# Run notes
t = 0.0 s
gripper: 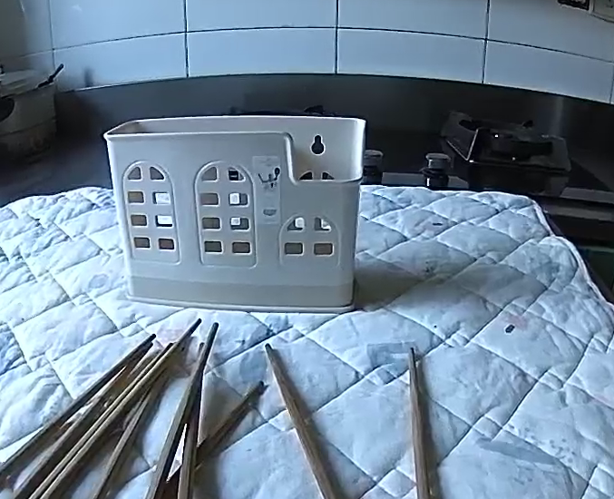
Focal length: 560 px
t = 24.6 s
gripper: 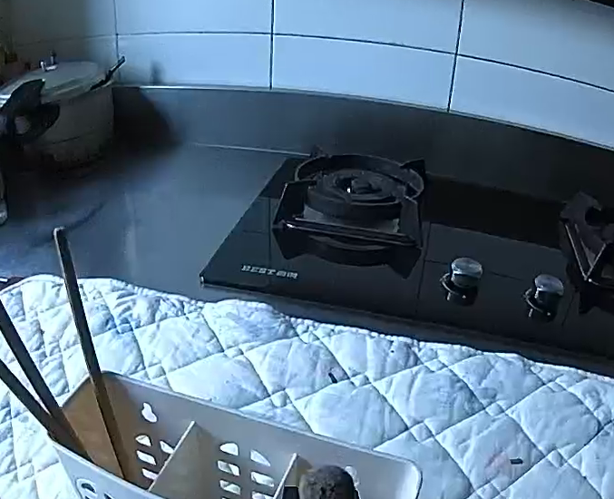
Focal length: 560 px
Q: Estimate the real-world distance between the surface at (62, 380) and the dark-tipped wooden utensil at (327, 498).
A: 45.6 centimeters.
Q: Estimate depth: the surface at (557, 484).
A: 40.3 centimeters.
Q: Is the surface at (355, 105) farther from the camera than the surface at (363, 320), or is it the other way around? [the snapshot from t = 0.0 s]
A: The surface at (355, 105).
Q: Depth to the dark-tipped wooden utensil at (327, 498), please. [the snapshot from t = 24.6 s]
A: 11.6 centimeters.
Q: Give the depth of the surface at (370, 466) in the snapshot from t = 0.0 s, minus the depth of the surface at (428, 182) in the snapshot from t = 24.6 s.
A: -68.5 centimeters.
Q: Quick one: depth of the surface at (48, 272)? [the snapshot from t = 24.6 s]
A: 70.4 centimeters.
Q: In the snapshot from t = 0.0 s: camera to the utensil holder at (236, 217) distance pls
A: 41.7 centimeters.
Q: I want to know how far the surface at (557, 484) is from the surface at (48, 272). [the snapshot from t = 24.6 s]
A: 65.9 centimeters.
